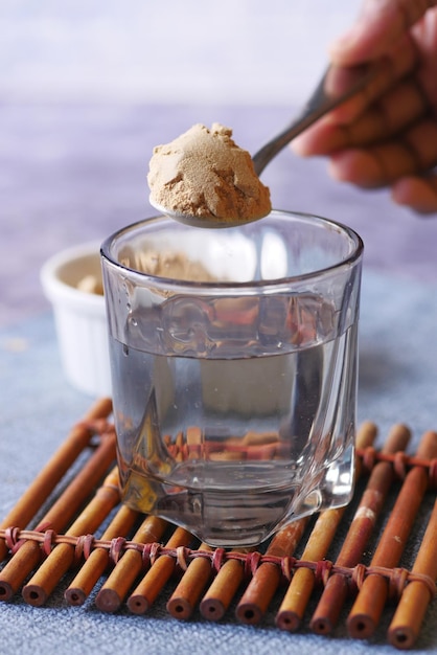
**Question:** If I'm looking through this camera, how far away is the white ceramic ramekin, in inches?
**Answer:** 20.4 inches

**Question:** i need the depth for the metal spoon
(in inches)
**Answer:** 18.9 inches

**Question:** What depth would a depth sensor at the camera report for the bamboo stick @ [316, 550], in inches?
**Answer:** 15.5 inches

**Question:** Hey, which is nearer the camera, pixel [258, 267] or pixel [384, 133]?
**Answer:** pixel [258, 267]

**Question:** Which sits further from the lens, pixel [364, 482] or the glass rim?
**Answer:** pixel [364, 482]

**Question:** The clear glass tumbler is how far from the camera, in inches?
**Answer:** 15.3 inches

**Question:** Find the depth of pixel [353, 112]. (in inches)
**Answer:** 22.5 inches

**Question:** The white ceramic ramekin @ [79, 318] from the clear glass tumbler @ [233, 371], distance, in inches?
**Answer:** 5.5 inches

